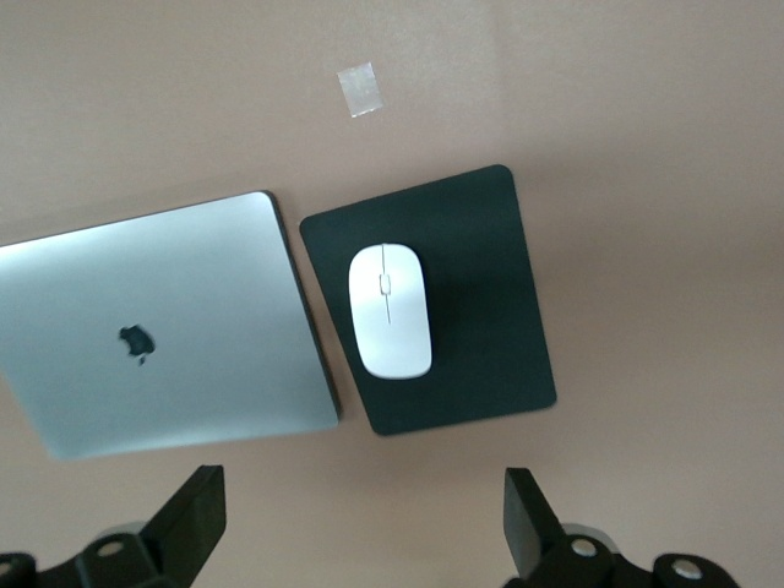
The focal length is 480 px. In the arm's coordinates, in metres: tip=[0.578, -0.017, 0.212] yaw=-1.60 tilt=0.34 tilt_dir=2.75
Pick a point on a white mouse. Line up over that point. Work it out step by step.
White mouse: at (385, 272)
Where the gripper would land: (415, 273)
Error right in the image ≈ -0.022 m
Error up in the image ≈ 0.000 m
Image right, in the arm's axes = (cos(yaw), sin(yaw)) = (cos(-1.60), sin(-1.60)) = (-0.029, -1.000)
Image up, in the arm's axes = (-sin(yaw), cos(yaw)) = (1.000, -0.029)
Move = error right · image right + error up · image up = -0.022 · (-0.029, -1.000) + 0.000 · (1.000, -0.029) = (0.001, 0.022) m
Goal = tip + move = (0.578, -0.017) + (0.001, 0.022) = (0.579, 0.005) m
Distance to move = √(0.001² + 0.022²) = 0.022 m
Lined up already (within 0.02 m)? 0.022 ≥ 0.02, so no
